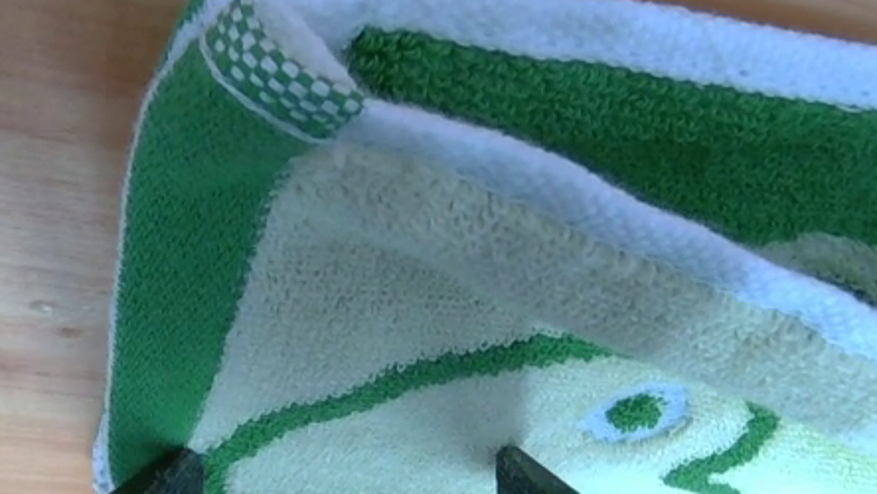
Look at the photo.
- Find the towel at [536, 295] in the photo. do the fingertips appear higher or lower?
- Lower.
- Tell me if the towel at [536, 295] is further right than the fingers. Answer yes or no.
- Yes.
